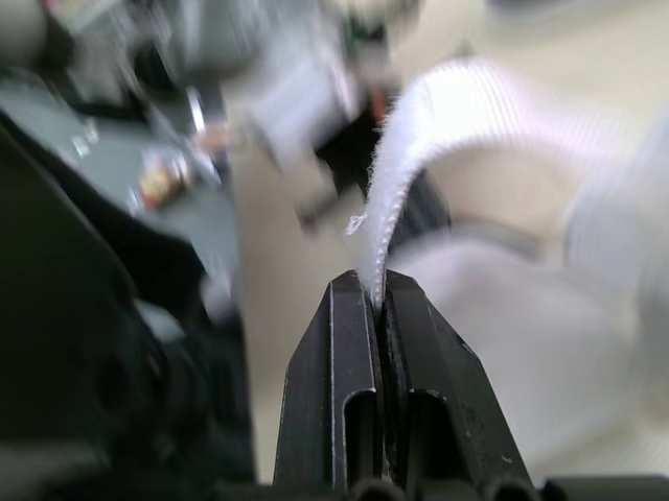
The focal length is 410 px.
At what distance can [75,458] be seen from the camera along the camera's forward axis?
0.709 ft

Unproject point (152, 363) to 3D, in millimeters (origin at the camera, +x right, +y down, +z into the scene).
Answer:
(-139, 85, 309)

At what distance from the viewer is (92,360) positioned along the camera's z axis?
227 millimetres

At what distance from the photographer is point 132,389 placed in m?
0.259

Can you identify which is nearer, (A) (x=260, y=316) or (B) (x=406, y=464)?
(B) (x=406, y=464)

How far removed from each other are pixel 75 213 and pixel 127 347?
9.2cm

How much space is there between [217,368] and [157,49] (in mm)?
261

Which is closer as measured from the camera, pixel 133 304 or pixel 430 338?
pixel 430 338

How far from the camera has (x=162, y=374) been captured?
0.317 m

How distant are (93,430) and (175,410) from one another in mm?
103

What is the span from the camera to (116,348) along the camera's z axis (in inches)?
9.87

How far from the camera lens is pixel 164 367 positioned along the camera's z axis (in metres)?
0.323

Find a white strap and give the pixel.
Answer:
(439,115)

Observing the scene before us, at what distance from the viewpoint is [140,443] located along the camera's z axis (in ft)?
0.995

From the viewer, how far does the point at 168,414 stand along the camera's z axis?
315mm

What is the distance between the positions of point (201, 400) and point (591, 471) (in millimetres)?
287

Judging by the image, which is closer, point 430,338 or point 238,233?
point 430,338

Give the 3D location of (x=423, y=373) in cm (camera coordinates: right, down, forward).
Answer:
(1.4, 1.9, 6.3)
